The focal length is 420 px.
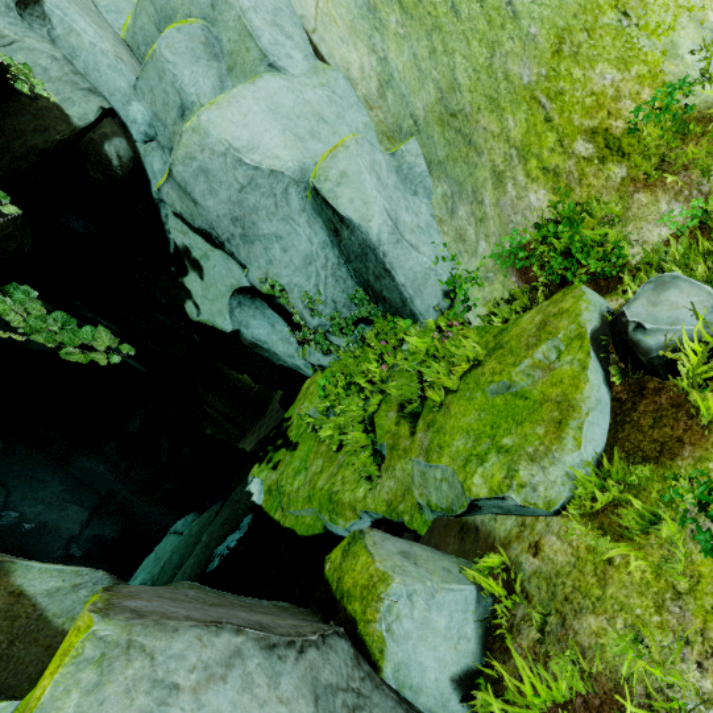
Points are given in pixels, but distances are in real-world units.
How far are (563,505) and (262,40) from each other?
24.0 ft

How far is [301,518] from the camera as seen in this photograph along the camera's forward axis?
7.75 m

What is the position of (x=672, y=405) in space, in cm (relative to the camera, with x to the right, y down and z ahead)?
(238, 37, 301)

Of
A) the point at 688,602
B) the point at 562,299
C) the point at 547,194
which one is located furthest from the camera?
the point at 547,194

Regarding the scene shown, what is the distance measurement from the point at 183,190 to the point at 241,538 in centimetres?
694

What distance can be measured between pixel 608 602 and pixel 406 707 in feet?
4.56

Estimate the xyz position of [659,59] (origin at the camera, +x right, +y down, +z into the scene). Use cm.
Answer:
(354, -345, 483)

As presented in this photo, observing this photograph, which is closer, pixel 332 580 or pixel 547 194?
pixel 332 580

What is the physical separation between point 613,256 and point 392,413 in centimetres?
355

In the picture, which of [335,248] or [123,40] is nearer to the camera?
[335,248]

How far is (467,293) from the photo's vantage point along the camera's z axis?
6529mm

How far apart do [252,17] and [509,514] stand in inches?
296

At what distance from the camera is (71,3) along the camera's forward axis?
6.54 m

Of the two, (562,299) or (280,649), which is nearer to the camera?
(280,649)

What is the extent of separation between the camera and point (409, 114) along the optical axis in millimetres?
6563

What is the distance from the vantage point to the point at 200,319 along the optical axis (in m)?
8.72

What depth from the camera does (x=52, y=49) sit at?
19.9 ft

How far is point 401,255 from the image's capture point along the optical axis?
20.9 ft

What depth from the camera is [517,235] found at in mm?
5829

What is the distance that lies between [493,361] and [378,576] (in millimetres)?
2416

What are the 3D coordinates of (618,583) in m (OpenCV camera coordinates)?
(1.65, 1.43, 2.50)

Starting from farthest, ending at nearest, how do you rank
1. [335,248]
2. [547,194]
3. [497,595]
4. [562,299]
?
[335,248]
[547,194]
[562,299]
[497,595]

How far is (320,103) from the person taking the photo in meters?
6.68
